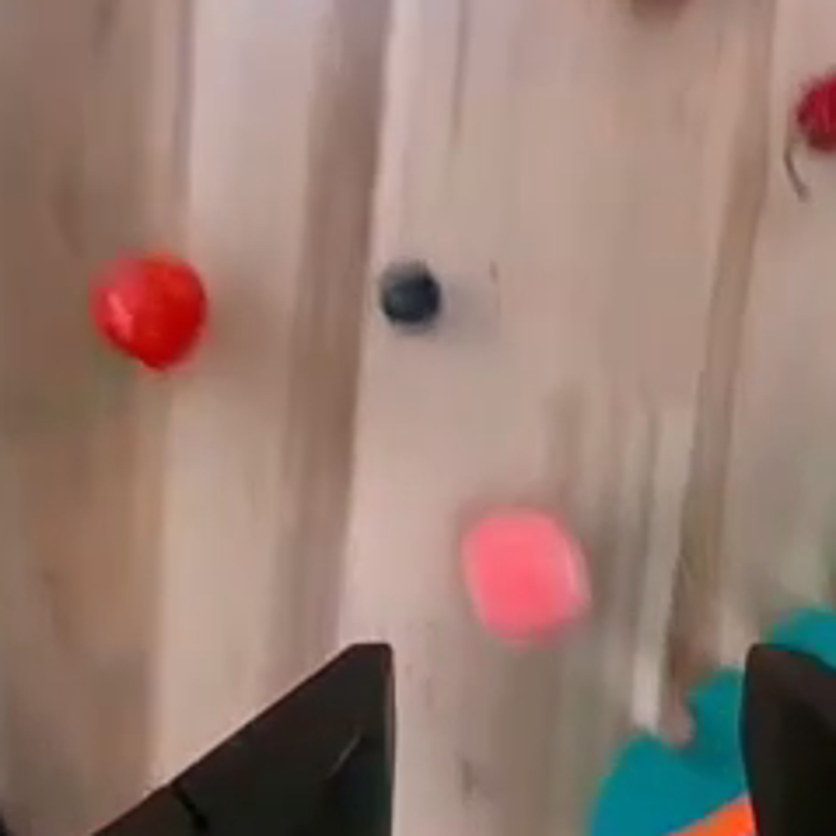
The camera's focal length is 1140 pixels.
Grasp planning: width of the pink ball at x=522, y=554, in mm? 29mm.
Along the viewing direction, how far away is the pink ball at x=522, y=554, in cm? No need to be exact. 27cm.
